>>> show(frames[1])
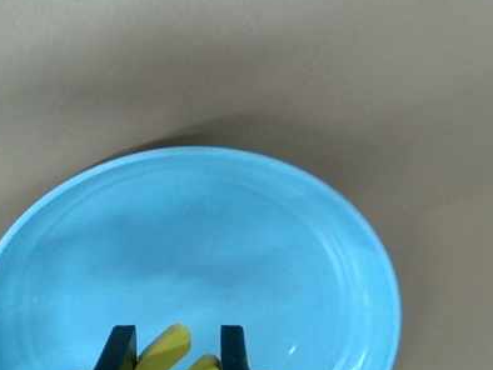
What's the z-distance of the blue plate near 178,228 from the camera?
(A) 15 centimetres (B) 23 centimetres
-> B
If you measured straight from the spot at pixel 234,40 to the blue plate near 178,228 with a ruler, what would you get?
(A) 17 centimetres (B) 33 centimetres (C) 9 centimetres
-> C
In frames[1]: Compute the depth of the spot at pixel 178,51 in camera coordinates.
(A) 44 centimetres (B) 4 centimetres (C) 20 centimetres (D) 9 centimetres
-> C
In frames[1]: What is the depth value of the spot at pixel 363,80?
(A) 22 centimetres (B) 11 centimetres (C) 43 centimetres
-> A
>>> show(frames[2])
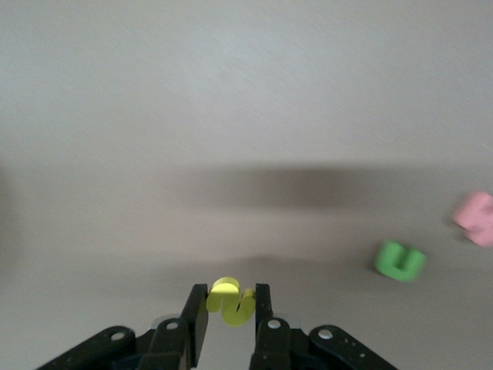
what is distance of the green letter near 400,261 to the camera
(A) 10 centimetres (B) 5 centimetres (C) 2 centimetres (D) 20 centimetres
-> D
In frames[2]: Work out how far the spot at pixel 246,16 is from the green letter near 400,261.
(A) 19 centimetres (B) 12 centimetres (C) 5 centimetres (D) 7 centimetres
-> A
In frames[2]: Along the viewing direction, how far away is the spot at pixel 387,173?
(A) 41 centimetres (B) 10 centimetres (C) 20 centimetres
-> C
